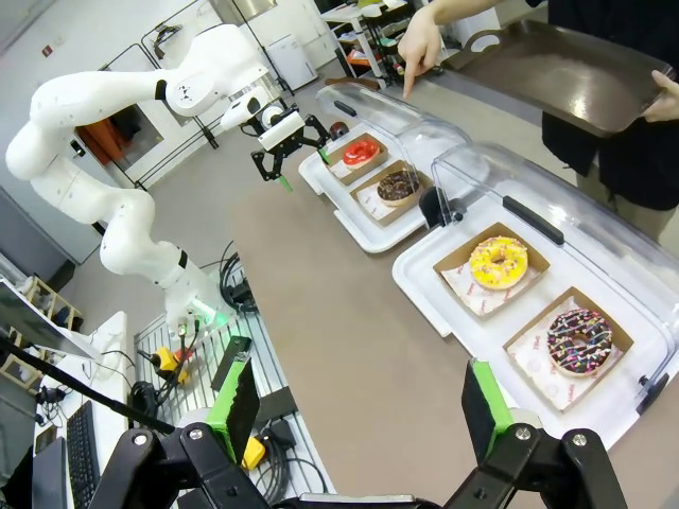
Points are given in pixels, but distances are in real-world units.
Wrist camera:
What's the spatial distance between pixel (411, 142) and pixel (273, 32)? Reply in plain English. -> roughly 3.872 metres
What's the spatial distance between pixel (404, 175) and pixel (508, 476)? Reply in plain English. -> roughly 0.777 metres
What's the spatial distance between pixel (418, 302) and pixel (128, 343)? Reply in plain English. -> roughly 1.000 metres
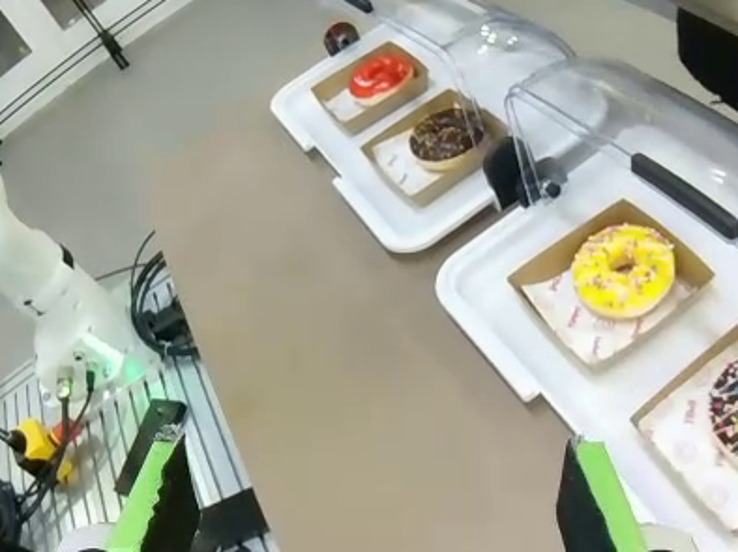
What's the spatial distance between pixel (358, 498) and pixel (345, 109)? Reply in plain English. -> roughly 0.564 metres
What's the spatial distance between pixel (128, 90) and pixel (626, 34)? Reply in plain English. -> roughly 2.588 metres
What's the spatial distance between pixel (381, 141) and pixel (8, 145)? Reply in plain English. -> roughly 3.798 metres
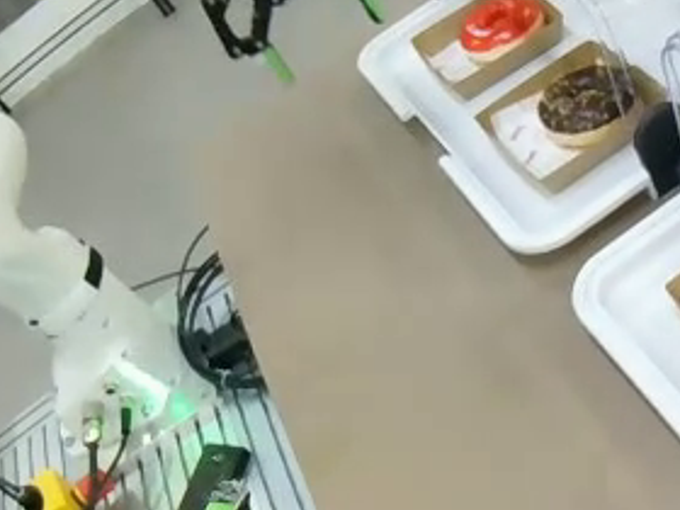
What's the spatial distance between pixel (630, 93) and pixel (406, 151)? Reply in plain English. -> roughly 0.247 metres
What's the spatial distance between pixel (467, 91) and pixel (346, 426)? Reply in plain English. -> roughly 0.379 metres
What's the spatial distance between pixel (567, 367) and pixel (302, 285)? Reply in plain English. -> roughly 0.302 metres
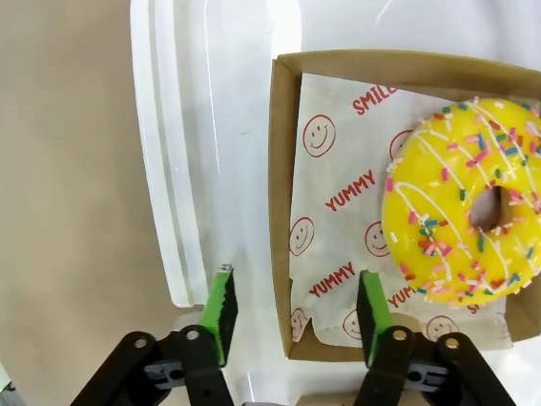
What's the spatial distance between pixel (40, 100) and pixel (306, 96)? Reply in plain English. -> roughly 0.154 metres
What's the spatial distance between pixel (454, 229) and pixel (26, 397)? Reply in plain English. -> roughly 0.416 metres
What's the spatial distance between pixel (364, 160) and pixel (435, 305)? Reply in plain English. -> roughly 0.084 metres
